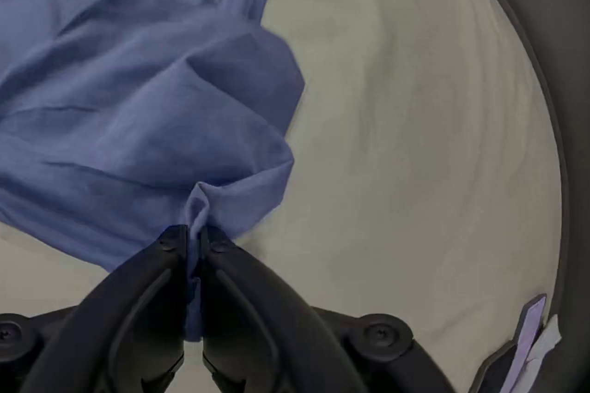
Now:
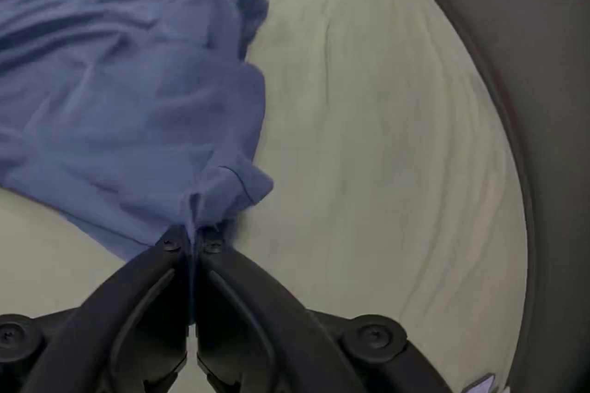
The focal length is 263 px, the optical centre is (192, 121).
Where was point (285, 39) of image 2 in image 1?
out of view
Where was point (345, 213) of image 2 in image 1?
[401, 70]
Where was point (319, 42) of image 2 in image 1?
out of view
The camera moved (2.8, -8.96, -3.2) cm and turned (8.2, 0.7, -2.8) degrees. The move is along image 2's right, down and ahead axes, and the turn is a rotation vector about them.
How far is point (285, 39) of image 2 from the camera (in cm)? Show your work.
In image 1: out of view, so can't triangulate
Depth by eye ≈ 30.7 cm
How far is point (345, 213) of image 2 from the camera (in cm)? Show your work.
In image 1: (401, 70)
Lens distortion: too large to triangulate
Depth by eye ≈ 19.9 cm
